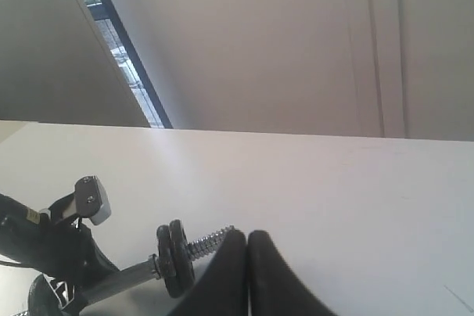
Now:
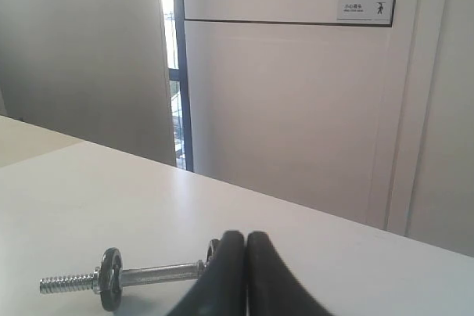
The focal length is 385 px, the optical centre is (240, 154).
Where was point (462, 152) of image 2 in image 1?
[446, 15]
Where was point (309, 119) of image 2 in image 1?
[261, 25]
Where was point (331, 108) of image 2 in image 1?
[282, 5]
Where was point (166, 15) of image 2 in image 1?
out of view
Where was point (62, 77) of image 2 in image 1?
out of view
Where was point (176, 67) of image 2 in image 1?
[98, 3]
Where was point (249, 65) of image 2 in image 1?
out of view
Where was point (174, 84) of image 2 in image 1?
[103, 22]
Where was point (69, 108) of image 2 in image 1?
[11, 84]
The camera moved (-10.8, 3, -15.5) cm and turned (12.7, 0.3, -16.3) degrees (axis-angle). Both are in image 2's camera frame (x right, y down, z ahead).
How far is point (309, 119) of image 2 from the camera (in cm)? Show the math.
Match in image 1: (261, 25)
Lens distortion: small
Without the rotation = (261, 25) rotated by (-12.7, -0.3, 16.3) degrees = (280, 124)
Disparity in x = 280 - 309 = -29 px
Pixels from centre = 280 - 240 = 40 px
Depth = (focal length * move right - pixels from centre * move ahead) / disparity = (385 * (-10.8) - 40 * (-15.5)) / (-29) = (-4158 - (-620)) / (-29) = -3538 / (-29) = 122.0 cm
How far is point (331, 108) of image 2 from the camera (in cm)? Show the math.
Match in image 1: (282, 5)
Lens distortion: small
Without the rotation = (282, 5) rotated by (-12.7, -0.3, 16.3) degrees = (304, 112)
Disparity in x = 304 - 331 = -27 px
Pixels from centre = 304 - 240 = 64 px
Depth = (focal length * move right - pixels from centre * move ahead) / disparity = (385 * (-10.8) - 64 * (-15.5)) / (-27) = (-4158 - (-992)) / (-27) = -3166 / (-27) = 117.3 cm
